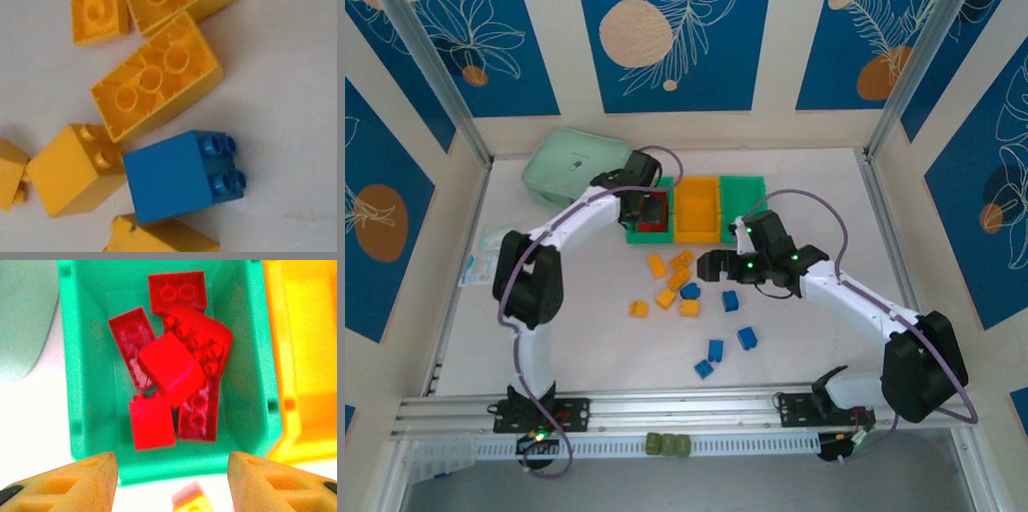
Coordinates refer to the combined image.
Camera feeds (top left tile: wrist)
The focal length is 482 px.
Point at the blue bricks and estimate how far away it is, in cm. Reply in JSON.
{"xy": [184, 177], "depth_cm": 19.8}
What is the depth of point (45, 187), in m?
0.24
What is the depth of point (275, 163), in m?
0.21
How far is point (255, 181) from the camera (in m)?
0.21
